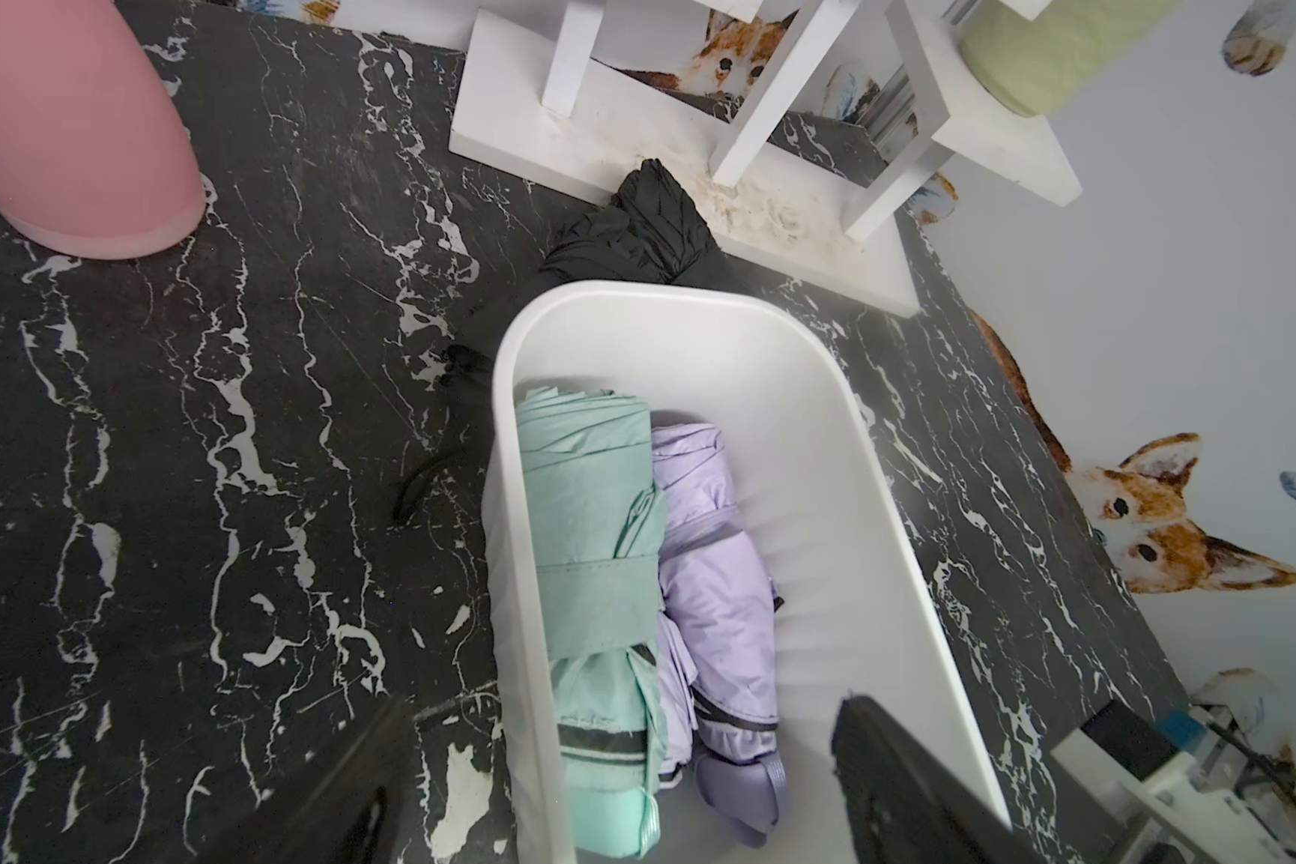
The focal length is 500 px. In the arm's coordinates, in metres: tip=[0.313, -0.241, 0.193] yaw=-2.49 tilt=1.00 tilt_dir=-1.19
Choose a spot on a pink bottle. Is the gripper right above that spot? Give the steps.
Pink bottle: pixel (45, 95)
Spot straight below the gripper: (558, 721)
Error right in the image ~ -0.203 m
Error up in the image ~ 0.197 m
Image right, in the arm's axes = (cos(yaw), sin(yaw)) = (cos(-2.49), sin(-2.49)) = (-0.795, -0.606)
Image up, in the arm's axes = (-sin(yaw), cos(yaw)) = (0.606, -0.795)
Move = error right * image right + error up * image up = -0.203 * (-0.795, -0.606) + 0.197 * (0.606, -0.795) = (0.281, -0.034) m
Goal = tip + move = (0.313, -0.241) + (0.281, -0.034) = (0.594, -0.275) m
Length of the move = sqrt(0.281**2 + (-0.034)**2) = 0.283 m
Lined up (within 0.02 m)? 0.283 >= 0.02, so no
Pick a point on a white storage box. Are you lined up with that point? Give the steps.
White storage box: pixel (724, 363)
Spot straight below the gripper: (558, 721)
Error right in the image ~ 0.082 m
Error up in the image ~ 0.145 m
Image right, in the arm's axes = (cos(yaw), sin(yaw)) = (cos(-2.49), sin(-2.49)) = (-0.795, -0.606)
Image up, in the arm's axes = (-sin(yaw), cos(yaw)) = (0.606, -0.795)
Move = error right * image right + error up * image up = 0.082 * (-0.795, -0.606) + 0.145 * (0.606, -0.795) = (0.023, -0.165) m
Goal = tip + move = (0.313, -0.241) + (0.023, -0.165) = (0.336, -0.406) m
Length of the move = sqrt(0.023**2 + (-0.165)**2) = 0.167 m
Lined up (within 0.02 m)? 0.167 >= 0.02, so no
